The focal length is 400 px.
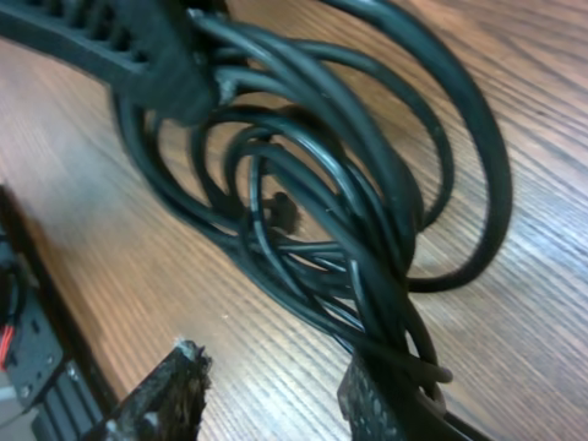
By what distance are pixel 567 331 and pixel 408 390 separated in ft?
0.540

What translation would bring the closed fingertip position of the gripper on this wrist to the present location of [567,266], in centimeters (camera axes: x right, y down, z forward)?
(13.6, -1.2, 10.0)

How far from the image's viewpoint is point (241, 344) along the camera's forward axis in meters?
0.272

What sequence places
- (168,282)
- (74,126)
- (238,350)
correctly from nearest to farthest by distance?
(238,350) < (168,282) < (74,126)

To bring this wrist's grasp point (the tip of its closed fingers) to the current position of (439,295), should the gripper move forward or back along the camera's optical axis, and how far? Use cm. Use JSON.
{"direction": "forward", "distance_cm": 12.4}

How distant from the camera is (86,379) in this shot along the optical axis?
31.7 cm

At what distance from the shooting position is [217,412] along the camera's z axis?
0.897ft

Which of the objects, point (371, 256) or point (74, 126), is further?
point (74, 126)

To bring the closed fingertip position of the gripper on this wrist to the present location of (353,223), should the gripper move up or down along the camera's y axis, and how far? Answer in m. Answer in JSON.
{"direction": "up", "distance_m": 0.034}

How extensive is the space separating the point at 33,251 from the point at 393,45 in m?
0.383

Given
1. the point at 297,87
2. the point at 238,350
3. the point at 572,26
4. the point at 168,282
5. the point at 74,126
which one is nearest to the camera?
the point at 297,87

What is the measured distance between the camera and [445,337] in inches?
8.47

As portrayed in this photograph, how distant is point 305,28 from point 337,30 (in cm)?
2.6

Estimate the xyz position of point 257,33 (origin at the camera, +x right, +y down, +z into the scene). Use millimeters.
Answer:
(-7, -36, 76)

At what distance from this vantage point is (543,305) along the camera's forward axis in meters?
0.197

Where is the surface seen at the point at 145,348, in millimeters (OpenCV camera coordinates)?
(-118, 102, 312)

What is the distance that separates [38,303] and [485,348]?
13.76 inches

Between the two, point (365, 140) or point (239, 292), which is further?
point (239, 292)

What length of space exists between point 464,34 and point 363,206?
0.196 metres

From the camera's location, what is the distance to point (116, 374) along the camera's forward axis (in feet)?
1.055

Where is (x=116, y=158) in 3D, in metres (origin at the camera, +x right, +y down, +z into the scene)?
(-0.163, -0.057, 0.359)

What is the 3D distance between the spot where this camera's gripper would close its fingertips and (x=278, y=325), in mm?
170

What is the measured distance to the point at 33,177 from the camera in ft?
1.375

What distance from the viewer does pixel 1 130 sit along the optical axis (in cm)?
46.5

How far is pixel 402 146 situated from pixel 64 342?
31.0 cm

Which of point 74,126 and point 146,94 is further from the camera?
point 74,126

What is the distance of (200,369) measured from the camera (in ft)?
0.271
